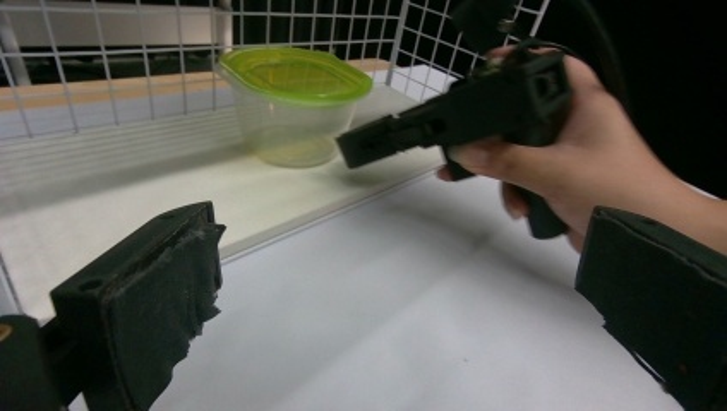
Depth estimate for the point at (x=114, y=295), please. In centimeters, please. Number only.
5.6
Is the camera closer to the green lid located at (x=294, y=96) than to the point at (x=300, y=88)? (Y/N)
Y
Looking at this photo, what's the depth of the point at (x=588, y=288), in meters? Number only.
0.088
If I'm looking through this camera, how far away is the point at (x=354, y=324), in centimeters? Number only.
19.9
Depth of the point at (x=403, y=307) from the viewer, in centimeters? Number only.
21.5
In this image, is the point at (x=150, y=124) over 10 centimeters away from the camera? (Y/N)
Y
